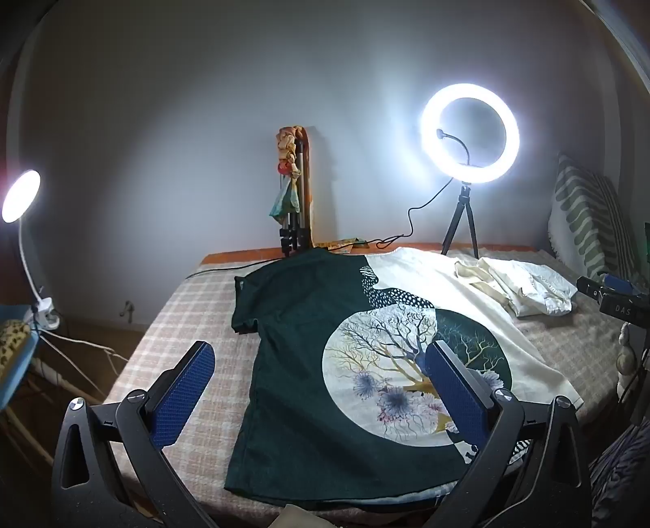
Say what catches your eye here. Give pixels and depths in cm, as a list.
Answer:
- shirt [308,365]: 32.1 cm

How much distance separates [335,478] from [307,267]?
433mm

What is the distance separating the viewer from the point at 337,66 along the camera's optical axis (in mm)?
468

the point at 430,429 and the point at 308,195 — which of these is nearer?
the point at 430,429

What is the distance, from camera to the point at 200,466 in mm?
190

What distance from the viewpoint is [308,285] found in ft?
1.628

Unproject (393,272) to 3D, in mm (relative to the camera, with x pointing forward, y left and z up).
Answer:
(534, -162, -6)

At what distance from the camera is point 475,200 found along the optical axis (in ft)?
2.047

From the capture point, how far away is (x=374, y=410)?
0.835 ft

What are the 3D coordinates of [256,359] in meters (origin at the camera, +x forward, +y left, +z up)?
(0.324, 0.088, -0.125)

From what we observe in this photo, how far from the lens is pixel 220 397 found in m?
0.271

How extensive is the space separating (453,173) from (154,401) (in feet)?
2.160

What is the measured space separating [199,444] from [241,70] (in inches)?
29.97

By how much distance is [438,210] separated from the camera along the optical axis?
639mm

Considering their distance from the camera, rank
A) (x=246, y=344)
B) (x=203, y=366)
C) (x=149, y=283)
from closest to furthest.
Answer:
(x=203, y=366)
(x=246, y=344)
(x=149, y=283)

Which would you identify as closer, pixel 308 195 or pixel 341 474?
pixel 341 474

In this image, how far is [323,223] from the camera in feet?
2.178

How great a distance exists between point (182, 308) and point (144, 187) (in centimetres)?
44.6
